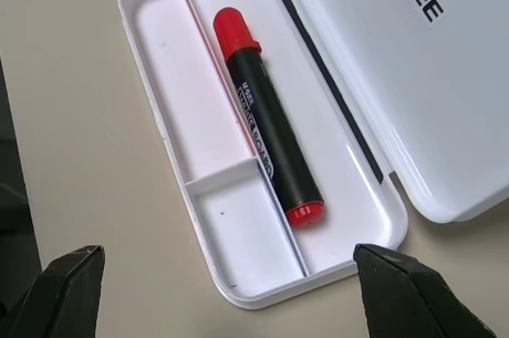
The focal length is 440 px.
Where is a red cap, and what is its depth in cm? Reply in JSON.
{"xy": [230, 27], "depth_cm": 22.6}
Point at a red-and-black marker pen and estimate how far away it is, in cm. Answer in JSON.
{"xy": [280, 152], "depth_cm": 19.9}
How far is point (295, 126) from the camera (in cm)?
22.0
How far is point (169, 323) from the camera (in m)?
0.21
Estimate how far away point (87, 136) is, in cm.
24.6
